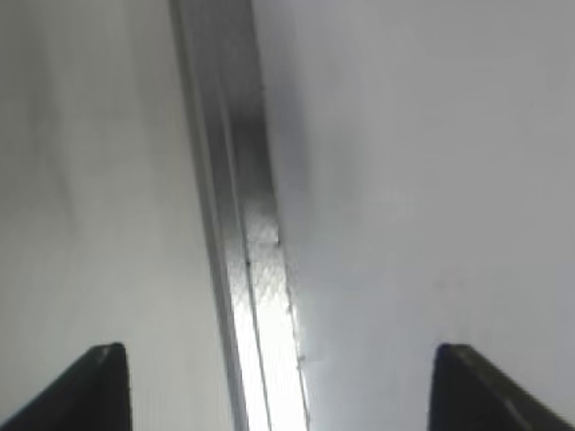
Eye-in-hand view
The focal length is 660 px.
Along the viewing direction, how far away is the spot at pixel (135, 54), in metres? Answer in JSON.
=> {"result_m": 0.174}
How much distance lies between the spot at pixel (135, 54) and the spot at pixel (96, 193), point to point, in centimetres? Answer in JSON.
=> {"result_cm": 3.9}
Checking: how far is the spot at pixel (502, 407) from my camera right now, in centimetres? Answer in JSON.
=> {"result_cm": 9.5}
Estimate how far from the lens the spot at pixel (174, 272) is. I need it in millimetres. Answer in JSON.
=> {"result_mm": 186}
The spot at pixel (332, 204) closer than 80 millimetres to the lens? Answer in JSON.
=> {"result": false}
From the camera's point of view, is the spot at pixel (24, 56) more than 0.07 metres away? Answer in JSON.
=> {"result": true}
